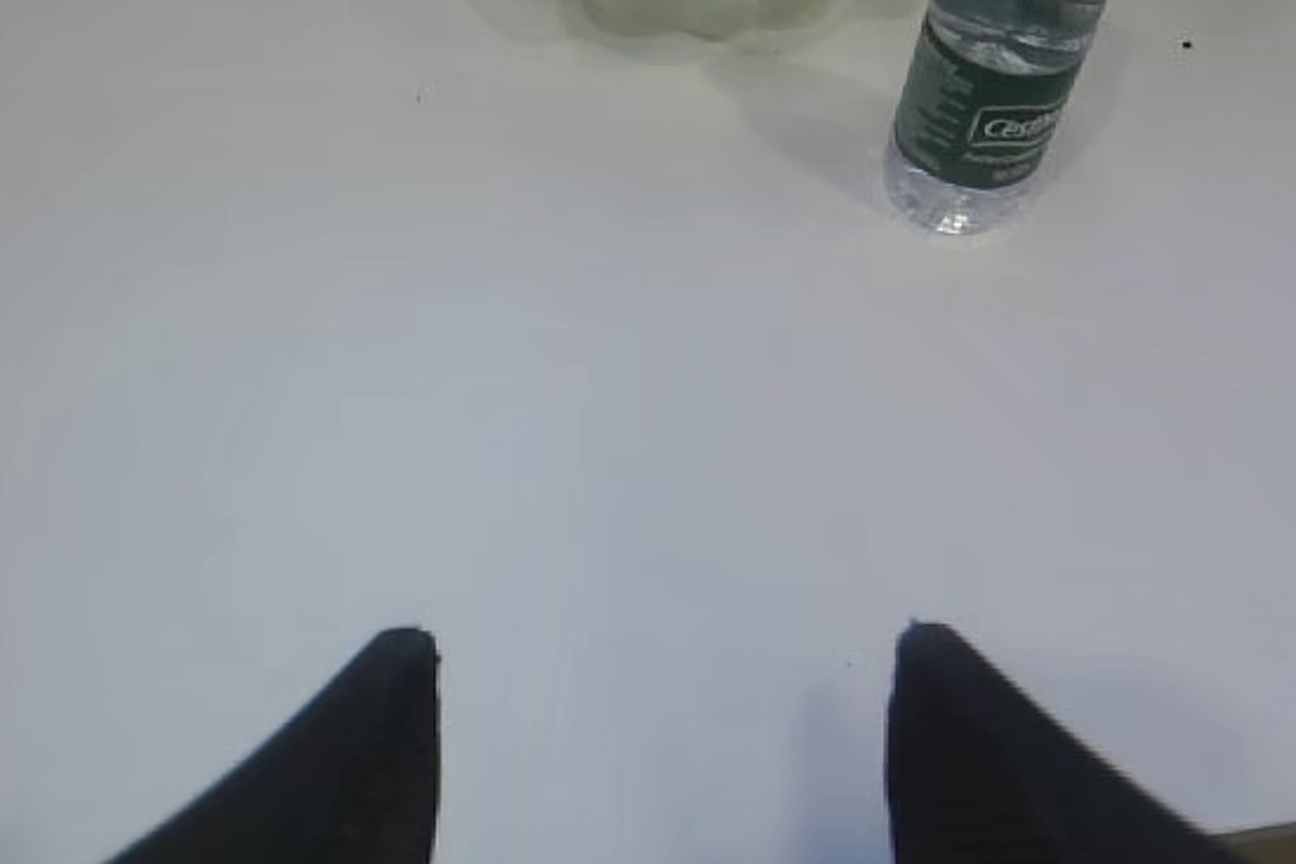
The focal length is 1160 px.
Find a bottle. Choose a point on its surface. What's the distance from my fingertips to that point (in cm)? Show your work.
Where the fingertips would meet: at (663, 709), depth ~ 12.0 cm
Bottle: at (1000, 69), depth ~ 40.1 cm
Ahead = object depth - fingertip depth = 40.1 - 12.0 = 28.1 cm
Right of the fingertips ~ 12.1 cm
Down from the fingertips ~ -14.7 cm
Total distance = sqrt(ahead**2 + right**2 + down**2) = sqrt(28.1**2 + 12.1**2 + (-14.7)**2) = 33.9 cm
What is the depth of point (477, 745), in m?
0.338
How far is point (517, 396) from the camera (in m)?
0.410
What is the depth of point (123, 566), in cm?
36.6
